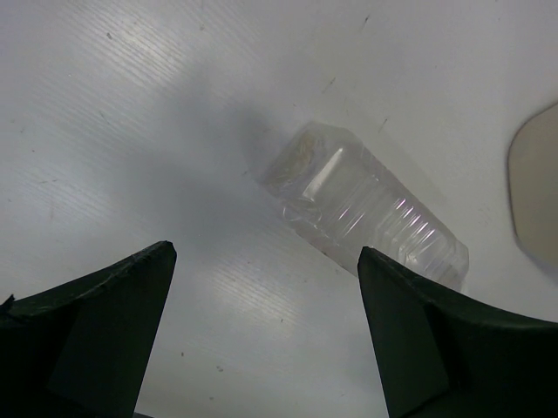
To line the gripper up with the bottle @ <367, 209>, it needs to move 2.7 inches right.
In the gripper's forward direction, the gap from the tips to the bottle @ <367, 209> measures 3.1 inches.
